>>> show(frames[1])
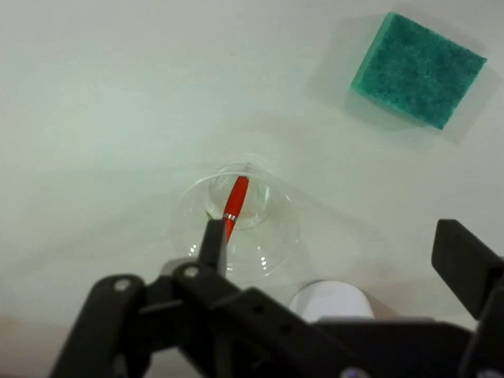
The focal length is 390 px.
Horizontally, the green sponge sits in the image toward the right.
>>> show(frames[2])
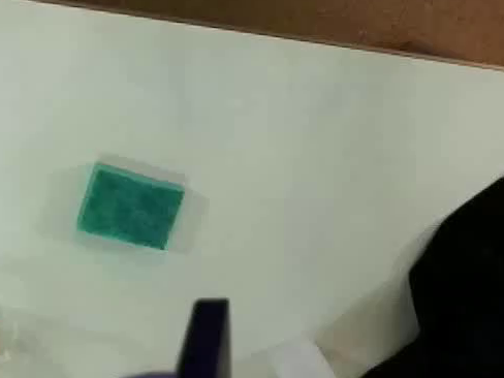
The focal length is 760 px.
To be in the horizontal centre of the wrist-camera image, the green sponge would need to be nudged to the right.
